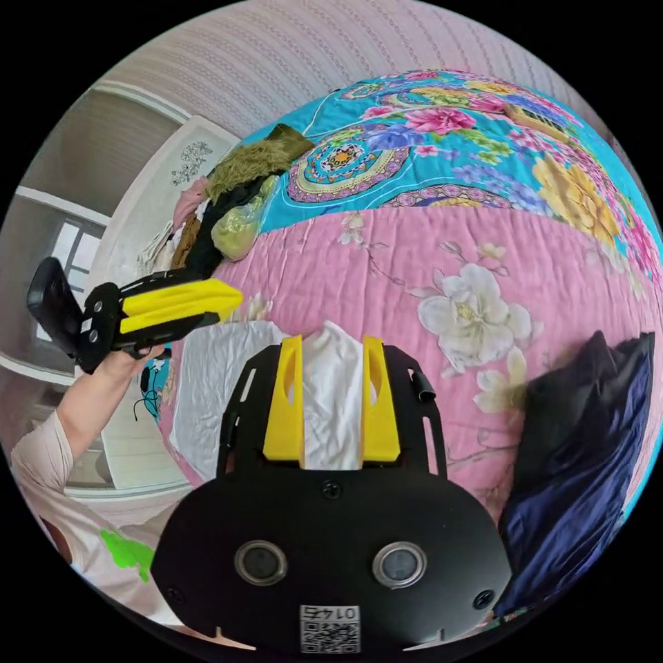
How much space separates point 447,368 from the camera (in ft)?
0.661

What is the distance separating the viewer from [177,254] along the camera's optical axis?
0.583 meters

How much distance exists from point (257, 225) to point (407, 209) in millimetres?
358

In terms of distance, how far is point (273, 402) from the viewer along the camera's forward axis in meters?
0.075

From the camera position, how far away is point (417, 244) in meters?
0.244

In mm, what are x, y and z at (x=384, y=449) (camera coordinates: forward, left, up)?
(59, -18, -38)

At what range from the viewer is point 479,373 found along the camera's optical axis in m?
0.180

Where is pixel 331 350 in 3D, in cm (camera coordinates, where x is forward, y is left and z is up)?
(28.0, 0.0, -1.7)

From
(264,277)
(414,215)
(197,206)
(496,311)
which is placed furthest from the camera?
(197,206)

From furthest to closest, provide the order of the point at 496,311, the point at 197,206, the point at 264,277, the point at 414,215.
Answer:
1. the point at 197,206
2. the point at 264,277
3. the point at 414,215
4. the point at 496,311

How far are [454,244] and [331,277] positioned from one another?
19.4 centimetres

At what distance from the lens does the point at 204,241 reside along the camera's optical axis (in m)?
0.493

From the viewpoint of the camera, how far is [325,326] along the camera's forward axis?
289 millimetres

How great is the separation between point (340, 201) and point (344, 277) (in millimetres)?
181

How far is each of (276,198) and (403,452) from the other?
0.590m

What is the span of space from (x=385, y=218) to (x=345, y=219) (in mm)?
75

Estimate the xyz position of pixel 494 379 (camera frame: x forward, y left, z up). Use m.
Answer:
(0.170, -0.184, -0.046)

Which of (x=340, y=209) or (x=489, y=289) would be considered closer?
(x=489, y=289)

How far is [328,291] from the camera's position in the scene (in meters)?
0.303

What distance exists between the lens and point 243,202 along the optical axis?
387 millimetres

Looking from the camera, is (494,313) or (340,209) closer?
(494,313)

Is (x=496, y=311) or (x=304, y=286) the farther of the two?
(x=304, y=286)

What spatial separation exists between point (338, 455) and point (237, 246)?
0.482m
